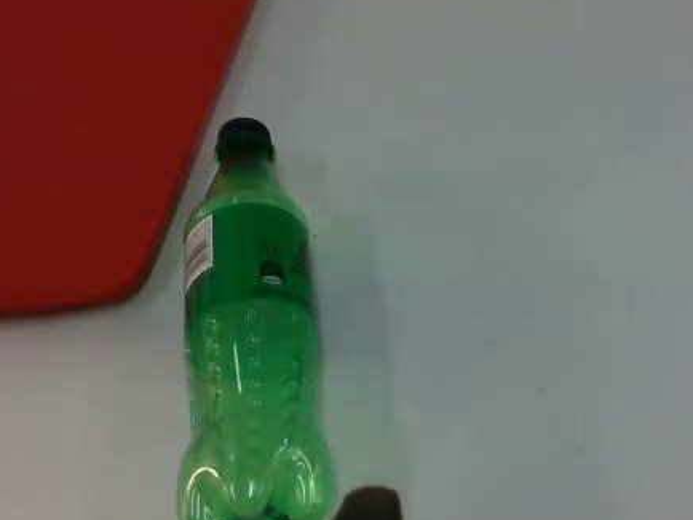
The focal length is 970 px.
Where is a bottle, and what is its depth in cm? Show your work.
Position in the image: (256, 471)
Endpoints: (186, 339), (316, 339)
Apparent size = 316 − 186 = 130 px
True size ≈ 5.6 cm
Distance = focal length × true size / apparent size = 970 × 5.6 / 130 = 41.8 cm
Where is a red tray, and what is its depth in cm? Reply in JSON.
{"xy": [91, 8], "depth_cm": 65.5}
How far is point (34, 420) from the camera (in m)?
0.451
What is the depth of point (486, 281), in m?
0.498
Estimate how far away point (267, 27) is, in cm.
64.3
